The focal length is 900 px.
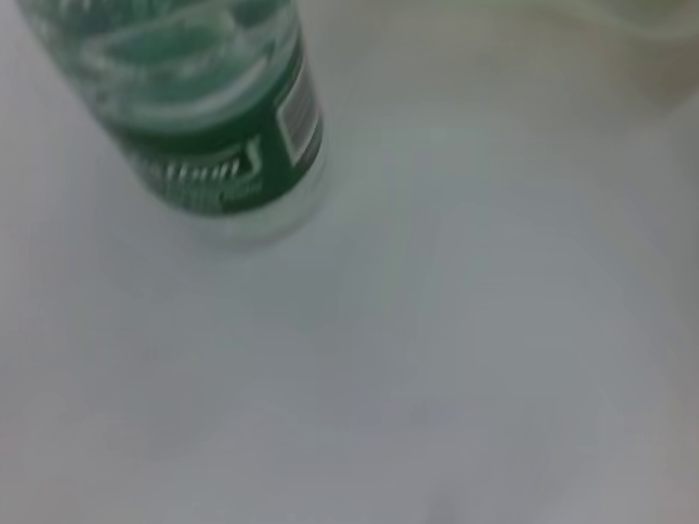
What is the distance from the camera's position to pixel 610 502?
0.254 metres

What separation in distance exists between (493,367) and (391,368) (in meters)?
0.031

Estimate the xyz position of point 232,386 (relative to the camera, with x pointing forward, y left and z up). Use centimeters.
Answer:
(27.5, 3.6, -3.8)

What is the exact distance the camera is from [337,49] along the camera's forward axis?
1.036ft

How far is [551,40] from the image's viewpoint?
0.310 m

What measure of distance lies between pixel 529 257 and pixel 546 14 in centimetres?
9.0

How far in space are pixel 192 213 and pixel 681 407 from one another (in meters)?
0.155

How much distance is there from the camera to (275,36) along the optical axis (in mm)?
209

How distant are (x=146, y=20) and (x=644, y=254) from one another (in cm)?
16.9

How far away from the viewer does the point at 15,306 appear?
0.291 m

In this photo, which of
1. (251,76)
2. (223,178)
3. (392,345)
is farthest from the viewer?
(392,345)

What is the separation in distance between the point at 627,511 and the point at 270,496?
0.103 m

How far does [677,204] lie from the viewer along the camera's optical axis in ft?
0.935

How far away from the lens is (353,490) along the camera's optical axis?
26.1 centimetres

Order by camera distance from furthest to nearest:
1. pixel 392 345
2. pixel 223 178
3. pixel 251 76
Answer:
pixel 392 345 > pixel 223 178 > pixel 251 76

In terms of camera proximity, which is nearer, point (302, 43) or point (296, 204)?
point (302, 43)

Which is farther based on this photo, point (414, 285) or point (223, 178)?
point (414, 285)

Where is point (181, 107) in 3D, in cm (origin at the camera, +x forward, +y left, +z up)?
(21.0, 3.8, 3.5)

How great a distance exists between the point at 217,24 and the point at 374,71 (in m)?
0.124

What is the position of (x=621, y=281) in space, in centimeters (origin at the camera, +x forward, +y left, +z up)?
(27.7, -8.5, -0.6)

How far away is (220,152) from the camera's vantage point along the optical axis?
228 millimetres

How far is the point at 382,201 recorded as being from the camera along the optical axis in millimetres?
294

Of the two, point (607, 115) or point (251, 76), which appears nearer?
point (251, 76)
